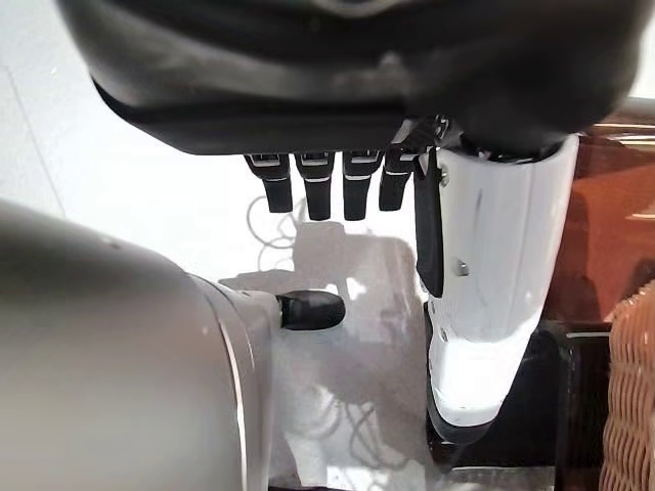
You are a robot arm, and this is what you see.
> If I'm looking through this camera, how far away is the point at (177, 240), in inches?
21.0
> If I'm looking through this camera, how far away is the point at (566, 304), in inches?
22.0
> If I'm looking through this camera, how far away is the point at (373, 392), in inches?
19.7
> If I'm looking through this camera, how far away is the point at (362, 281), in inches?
20.8
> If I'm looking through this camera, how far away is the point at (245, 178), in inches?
21.8
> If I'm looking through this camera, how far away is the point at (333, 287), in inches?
20.7
